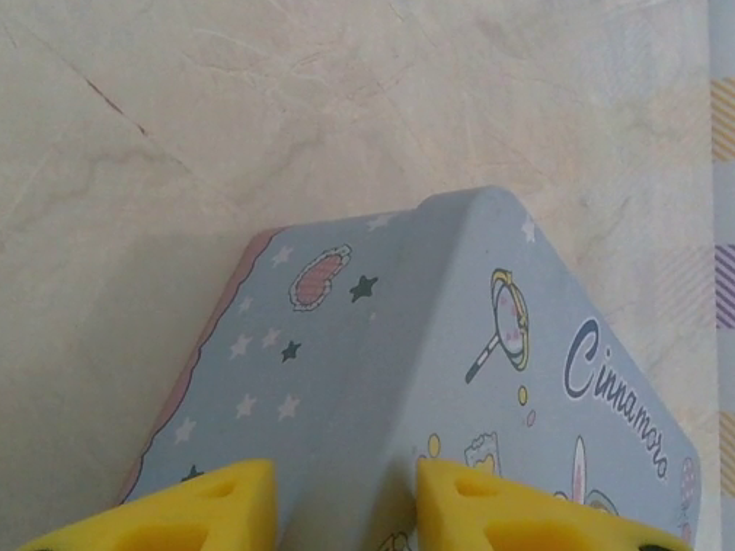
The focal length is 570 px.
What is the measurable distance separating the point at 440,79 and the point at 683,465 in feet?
0.541

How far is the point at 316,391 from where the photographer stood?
110 millimetres

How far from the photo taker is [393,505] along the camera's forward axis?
0.088 metres

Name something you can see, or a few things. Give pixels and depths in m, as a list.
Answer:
- tin [435, 330]: 0.099 m

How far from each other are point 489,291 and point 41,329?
0.095 m

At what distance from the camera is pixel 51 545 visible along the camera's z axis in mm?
63

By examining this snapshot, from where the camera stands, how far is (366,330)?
11.2cm

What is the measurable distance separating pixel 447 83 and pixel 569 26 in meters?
0.137

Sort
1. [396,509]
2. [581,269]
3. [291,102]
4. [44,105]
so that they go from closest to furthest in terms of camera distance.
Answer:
1. [396,509]
2. [44,105]
3. [291,102]
4. [581,269]

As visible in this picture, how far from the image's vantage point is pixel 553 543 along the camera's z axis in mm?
72

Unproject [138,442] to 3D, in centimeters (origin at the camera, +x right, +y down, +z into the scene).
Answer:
(-5.5, 4.1, 13.5)

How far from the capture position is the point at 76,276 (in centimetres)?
12.5

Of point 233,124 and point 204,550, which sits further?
point 233,124

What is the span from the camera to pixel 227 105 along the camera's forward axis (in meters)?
0.156

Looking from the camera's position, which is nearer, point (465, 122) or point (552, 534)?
point (552, 534)

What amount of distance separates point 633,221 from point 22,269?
0.381 meters

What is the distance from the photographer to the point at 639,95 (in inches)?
16.30

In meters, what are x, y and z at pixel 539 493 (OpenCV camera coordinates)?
(0.023, 0.029, 0.077)
